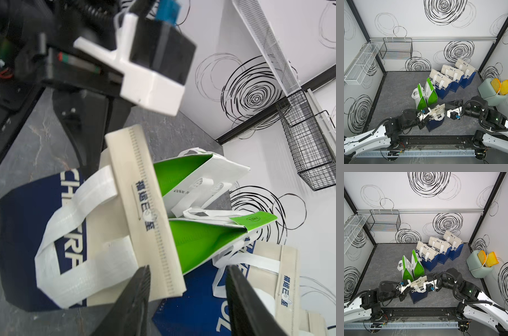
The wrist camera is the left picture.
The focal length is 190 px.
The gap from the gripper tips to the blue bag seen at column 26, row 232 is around 185mm.
